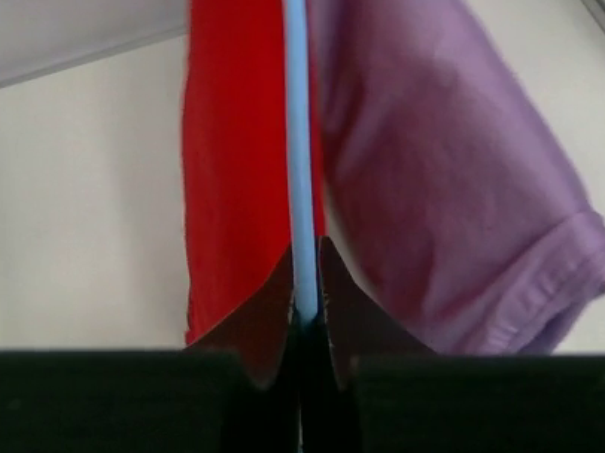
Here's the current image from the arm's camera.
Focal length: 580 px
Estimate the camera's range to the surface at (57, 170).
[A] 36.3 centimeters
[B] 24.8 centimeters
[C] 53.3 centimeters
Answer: [C] 53.3 centimeters
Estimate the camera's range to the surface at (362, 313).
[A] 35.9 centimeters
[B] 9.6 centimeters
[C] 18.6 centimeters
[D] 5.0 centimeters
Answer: [B] 9.6 centimeters
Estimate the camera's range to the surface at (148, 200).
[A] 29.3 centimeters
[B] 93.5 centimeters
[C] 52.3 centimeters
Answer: [C] 52.3 centimeters
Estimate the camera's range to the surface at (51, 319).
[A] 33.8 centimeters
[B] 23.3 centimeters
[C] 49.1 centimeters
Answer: [C] 49.1 centimeters
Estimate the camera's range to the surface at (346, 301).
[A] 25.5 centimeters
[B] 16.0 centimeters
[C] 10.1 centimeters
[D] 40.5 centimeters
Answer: [C] 10.1 centimeters
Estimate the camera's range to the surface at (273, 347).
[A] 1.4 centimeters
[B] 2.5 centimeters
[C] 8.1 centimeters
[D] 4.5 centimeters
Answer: [C] 8.1 centimeters
